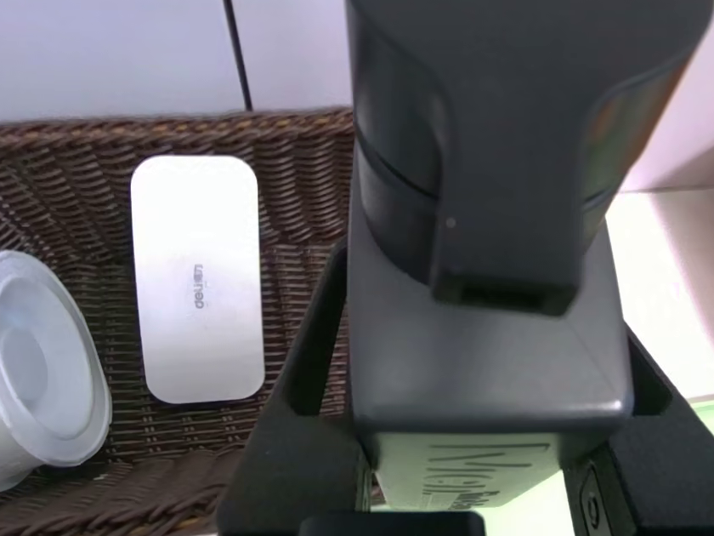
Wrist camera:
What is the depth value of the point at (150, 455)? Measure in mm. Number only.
316
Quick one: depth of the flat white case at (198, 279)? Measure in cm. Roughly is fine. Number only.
29
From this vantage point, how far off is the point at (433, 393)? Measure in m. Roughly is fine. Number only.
0.09
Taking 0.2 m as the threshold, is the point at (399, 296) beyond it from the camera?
No.
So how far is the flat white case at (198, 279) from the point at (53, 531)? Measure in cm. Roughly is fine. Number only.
12
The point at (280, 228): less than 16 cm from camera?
No.
